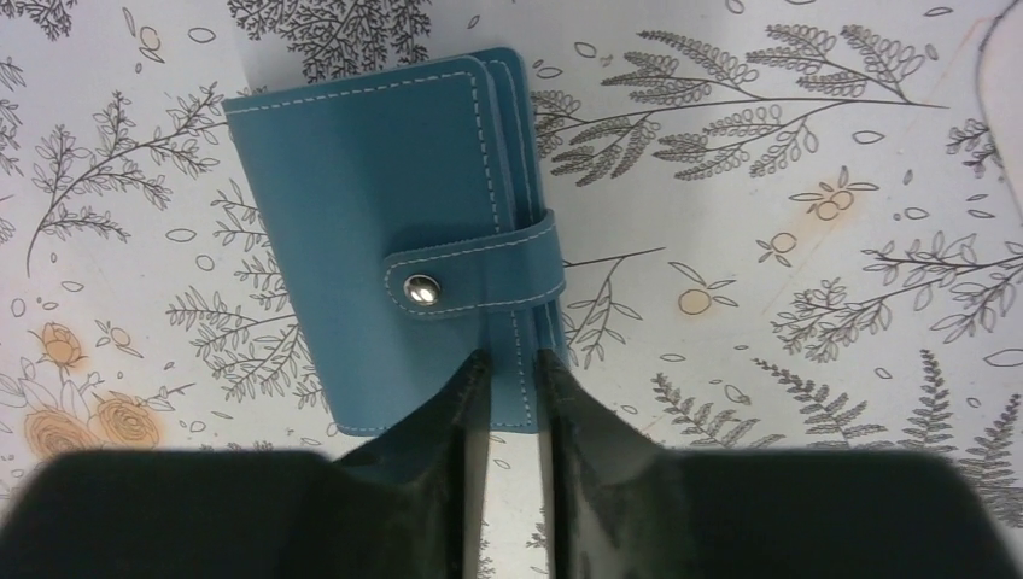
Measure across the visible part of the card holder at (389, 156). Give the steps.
Real span ≈ 7.8 cm
Edge pixels: (286, 284), (556, 232)
Span in pixels = √((556 − 286)² + (284 − 232)²) = 275 px
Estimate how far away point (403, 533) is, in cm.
5.0
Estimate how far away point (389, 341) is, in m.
0.15
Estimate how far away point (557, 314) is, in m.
0.15
